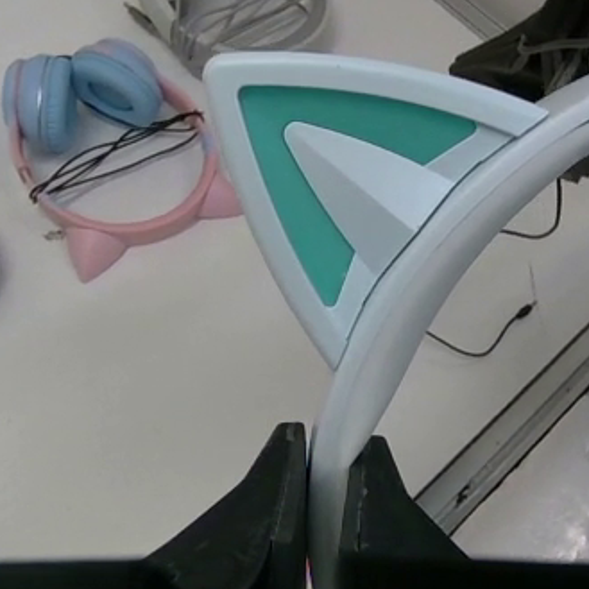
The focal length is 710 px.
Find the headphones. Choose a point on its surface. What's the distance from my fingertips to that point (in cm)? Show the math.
Where the fingertips would meet: pixel (334, 443), depth ≈ 14.9 cm
Headphones: pixel (110, 76), depth ≈ 63.1 cm
Ahead = object depth − fingertip depth = 63.1 − 14.9 = 48.2 cm
Right of the fingertips ≈ -22.3 cm
Down from the fingertips ≈ -27.7 cm
Distance = √(ahead² + right² + down²) = √(48.2² + (-22.3)² + (-27.7)²) = 59.9 cm
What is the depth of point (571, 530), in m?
0.60
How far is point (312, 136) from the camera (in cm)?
10.9
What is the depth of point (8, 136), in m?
0.61
